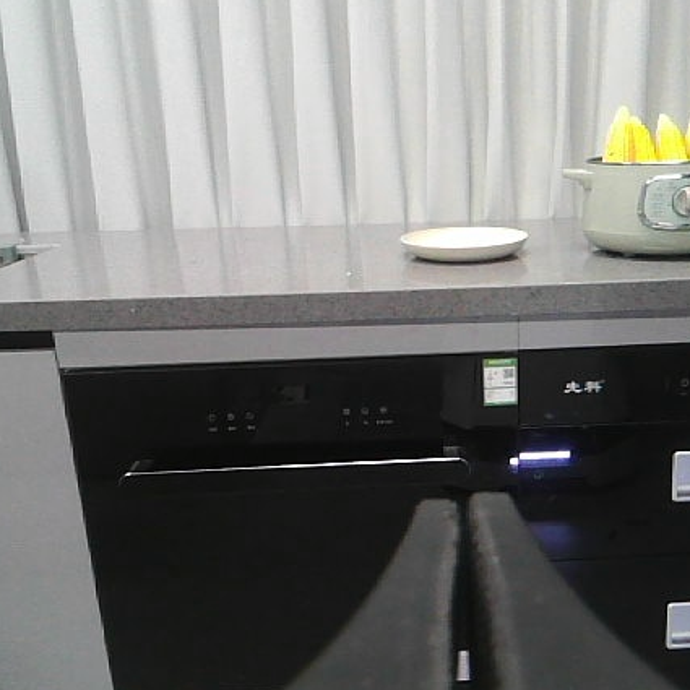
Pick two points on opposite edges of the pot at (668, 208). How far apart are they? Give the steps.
Real span ≈ 12.4 cm
Opposite edges: (667, 163), (670, 254)
Span in the image = √((670 - 667)² + (254 - 163)²) = 91 px
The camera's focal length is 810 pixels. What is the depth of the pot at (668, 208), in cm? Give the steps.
Distance from the camera = focal length · real span / span in the image = 810 · 12.4 / 91 = 110.4 cm
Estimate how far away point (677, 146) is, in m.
1.183
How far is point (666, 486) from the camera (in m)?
1.087
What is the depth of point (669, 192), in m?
1.106
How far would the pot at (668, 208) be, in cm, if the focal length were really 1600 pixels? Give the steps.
Distance from the camera = focal length · real span / span in the image = 1600 · 12.4 / 91 = 218.0 cm
